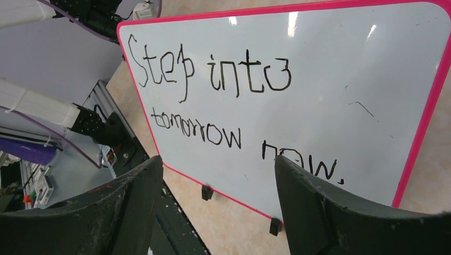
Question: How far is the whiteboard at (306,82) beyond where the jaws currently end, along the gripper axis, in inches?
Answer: It's 3.8 in.

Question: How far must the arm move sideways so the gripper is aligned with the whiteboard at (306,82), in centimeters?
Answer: Maybe 8.1 cm to the right.

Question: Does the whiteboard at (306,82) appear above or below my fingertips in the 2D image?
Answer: In the 2D image, the whiteboard at (306,82) is above the fingertips.

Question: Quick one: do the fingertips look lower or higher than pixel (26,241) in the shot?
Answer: In the shot, the fingertips appear higher than pixel (26,241).

